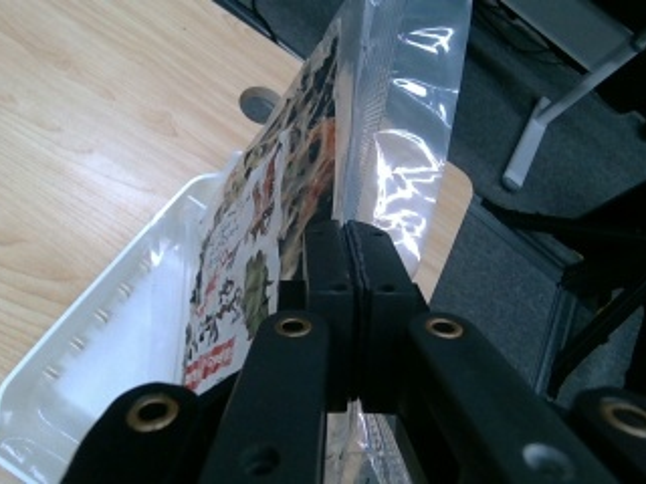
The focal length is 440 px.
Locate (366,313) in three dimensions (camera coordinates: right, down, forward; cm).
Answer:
(0.8, 1.3, 8.2)

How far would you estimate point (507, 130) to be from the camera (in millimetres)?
1554

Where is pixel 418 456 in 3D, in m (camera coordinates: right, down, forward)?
(0.015, 0.035, 0.071)

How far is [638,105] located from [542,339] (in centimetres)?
112.4

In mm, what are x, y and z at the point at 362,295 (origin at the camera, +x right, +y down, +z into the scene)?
(7, 10, 84)

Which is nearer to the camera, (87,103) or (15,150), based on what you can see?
(15,150)

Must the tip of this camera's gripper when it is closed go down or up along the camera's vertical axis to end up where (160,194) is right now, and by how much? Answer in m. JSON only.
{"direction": "up", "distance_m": 0.051}

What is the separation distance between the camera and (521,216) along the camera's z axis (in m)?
1.31

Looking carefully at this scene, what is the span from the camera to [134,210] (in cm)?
37.1

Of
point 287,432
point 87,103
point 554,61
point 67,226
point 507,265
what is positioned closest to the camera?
point 287,432

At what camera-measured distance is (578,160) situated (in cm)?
163.1

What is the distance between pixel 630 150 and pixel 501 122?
625 millimetres

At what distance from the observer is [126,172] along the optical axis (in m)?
0.38

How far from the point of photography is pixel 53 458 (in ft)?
0.89

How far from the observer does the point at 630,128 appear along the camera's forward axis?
71.74 inches

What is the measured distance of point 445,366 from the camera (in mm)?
65

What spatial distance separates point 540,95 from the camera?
5.538ft

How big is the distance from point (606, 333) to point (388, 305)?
1.35m

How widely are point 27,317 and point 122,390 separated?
89 millimetres

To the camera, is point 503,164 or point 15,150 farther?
point 503,164

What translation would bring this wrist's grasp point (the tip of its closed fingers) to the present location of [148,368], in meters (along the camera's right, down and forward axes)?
(-0.138, 0.089, 0.217)

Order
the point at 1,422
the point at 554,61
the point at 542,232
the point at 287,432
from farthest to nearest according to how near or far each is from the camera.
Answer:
1. the point at 554,61
2. the point at 542,232
3. the point at 1,422
4. the point at 287,432

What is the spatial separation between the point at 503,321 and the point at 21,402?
1195 millimetres

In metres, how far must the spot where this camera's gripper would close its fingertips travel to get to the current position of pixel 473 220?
1.30

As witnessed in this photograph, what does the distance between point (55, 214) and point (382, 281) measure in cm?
35.1

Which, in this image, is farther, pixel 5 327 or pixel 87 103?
pixel 87 103

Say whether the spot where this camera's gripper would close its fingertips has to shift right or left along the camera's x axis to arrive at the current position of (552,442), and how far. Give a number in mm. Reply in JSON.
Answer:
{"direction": "right", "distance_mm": 22}
